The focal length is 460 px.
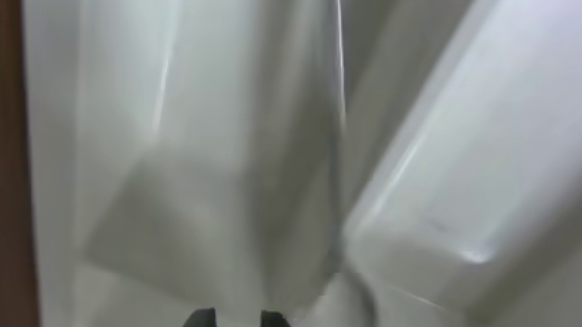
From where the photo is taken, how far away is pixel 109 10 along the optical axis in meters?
0.140

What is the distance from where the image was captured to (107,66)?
0.152 meters

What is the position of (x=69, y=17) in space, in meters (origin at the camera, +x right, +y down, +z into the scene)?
(-0.066, -0.044, 0.131)

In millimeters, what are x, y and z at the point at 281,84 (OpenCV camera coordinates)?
(-4, -30, 179)

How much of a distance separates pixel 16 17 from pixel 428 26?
0.559 feet

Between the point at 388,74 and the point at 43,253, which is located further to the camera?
the point at 43,253

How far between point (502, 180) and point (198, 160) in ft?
0.408

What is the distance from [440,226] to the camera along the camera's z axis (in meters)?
0.206

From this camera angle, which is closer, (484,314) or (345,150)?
(345,150)

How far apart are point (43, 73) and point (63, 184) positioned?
0.157ft

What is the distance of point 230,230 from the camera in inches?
8.42

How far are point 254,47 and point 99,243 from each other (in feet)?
0.362

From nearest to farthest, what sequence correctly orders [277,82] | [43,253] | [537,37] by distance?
1. [537,37]
2. [277,82]
3. [43,253]

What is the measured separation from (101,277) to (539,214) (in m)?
0.197

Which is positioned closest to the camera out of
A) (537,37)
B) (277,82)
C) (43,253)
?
(537,37)

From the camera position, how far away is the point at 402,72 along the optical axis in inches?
6.62

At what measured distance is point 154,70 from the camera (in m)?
0.187

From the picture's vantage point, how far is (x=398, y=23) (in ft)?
0.519

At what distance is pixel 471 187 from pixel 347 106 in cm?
6.0

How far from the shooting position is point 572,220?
18.7 centimetres

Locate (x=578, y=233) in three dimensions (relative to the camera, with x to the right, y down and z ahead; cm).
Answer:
(10.7, 2.6, 18.8)

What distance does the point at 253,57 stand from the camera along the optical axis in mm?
176

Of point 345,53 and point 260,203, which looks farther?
point 260,203
